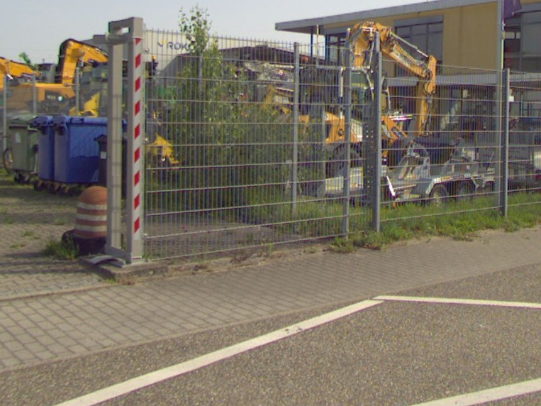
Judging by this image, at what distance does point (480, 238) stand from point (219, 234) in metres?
3.05

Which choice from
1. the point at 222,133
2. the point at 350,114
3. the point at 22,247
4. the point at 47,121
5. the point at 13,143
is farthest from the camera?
the point at 13,143

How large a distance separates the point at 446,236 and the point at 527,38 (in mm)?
34468

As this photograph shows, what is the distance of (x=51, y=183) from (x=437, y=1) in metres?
31.3

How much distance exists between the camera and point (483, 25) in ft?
121

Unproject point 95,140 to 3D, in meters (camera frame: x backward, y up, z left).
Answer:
(-12.26, 1.05, 3.03)

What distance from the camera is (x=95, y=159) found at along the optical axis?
1235cm

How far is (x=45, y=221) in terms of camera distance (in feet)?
30.1

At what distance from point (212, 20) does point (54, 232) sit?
448cm

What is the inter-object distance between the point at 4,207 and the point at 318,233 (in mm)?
4941

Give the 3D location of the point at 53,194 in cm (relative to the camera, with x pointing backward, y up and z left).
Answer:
(-1227, 16, 373)

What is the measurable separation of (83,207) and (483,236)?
4.61 m

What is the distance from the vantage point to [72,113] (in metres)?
20.2

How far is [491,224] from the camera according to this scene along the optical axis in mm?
9289

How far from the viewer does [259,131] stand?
1015 centimetres

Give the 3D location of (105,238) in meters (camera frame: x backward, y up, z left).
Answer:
(-6.72, -0.31, 1.55)

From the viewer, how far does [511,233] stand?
862 centimetres

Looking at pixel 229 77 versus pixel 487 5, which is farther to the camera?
pixel 487 5

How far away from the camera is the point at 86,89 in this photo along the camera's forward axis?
14.6m

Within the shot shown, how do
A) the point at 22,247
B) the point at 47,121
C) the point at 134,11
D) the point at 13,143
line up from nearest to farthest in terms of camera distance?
the point at 134,11 < the point at 22,247 < the point at 47,121 < the point at 13,143

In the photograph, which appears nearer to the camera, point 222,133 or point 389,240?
point 389,240

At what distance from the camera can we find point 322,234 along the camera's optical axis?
8.21 m

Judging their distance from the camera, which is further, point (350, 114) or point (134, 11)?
point (350, 114)
